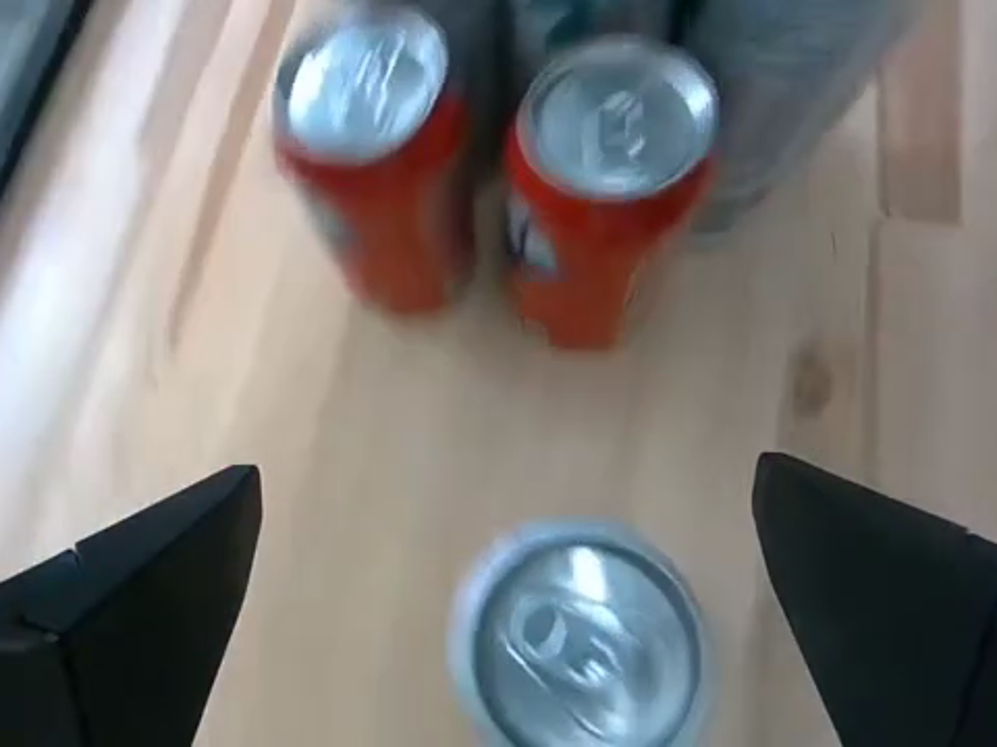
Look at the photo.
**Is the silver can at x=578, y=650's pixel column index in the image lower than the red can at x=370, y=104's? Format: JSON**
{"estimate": "no"}

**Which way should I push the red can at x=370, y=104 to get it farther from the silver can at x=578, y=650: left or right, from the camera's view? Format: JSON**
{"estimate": "left"}

